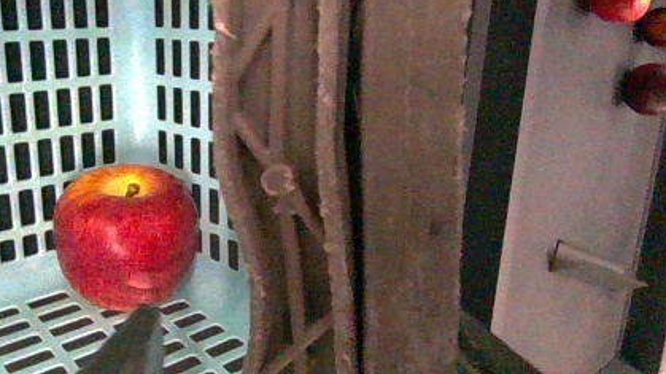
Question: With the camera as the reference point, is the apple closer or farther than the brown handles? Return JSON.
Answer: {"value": "farther"}

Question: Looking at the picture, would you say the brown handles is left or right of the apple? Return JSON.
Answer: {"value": "right"}

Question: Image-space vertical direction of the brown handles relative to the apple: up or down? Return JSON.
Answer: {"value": "up"}

